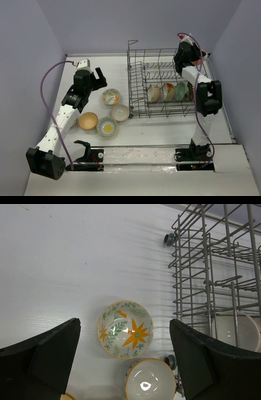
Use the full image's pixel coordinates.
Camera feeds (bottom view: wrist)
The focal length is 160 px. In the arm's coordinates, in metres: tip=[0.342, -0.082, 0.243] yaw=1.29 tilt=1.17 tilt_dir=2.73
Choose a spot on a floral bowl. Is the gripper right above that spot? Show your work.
Floral bowl: pixel (125, 335)
Where the gripper would land: (102, 335)
Offset right in the image ≈ 0.059 m
Offset up in the image ≈ 0.005 m
Image right, in the arm's axes = (cos(yaw), sin(yaw)) = (cos(1.29), sin(1.29)) = (0.277, 0.961)
Image up, in the arm's axes = (-sin(yaw), cos(yaw)) = (-0.961, 0.277)
Move = offset right · image right + offset up · image up = 0.059 · (0.277, 0.961) + 0.005 · (-0.961, 0.277) = (0.012, 0.058) m
Target = tip + move = (0.342, -0.082) + (0.012, 0.058) = (0.354, -0.024) m
Length of the move = √(0.012² + 0.058²) = 0.059 m
Lined up (within 0.02 m)? 0.059 ≥ 0.02, so no
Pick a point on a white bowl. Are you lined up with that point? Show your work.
White bowl: pixel (150, 384)
Where the gripper would land: (102, 335)
Offset right in the image ≈ 0.117 m
Offset up in the image ≈ -0.106 m
Image right, in the arm's axes = (cos(yaw), sin(yaw)) = (cos(1.29), sin(1.29)) = (0.277, 0.961)
Image up, in the arm's axes = (-sin(yaw), cos(yaw)) = (-0.961, 0.277)
Move = offset right · image right + offset up · image up = 0.117 · (0.277, 0.961) + (-0.106) · (-0.961, 0.277) = (0.134, 0.083) m
Target = tip + move = (0.342, -0.082) + (0.134, 0.083) = (0.476, 0.001) m
Length of the move = √(0.134² + 0.083²) = 0.158 m
Lined up (within 0.02 m)? 0.158 ≥ 0.02, so no
